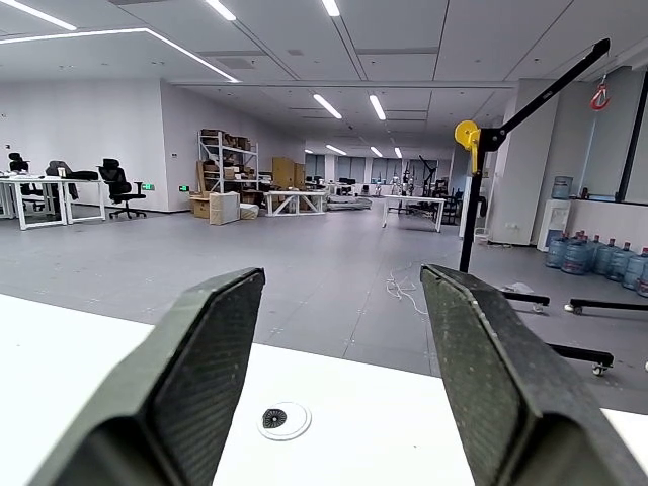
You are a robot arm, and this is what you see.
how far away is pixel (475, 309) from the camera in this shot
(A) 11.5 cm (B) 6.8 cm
B
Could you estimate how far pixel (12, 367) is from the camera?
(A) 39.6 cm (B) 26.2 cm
A
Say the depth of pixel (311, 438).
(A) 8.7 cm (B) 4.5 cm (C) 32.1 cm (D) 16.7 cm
C
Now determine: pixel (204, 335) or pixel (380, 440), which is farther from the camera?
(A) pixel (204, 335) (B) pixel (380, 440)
B
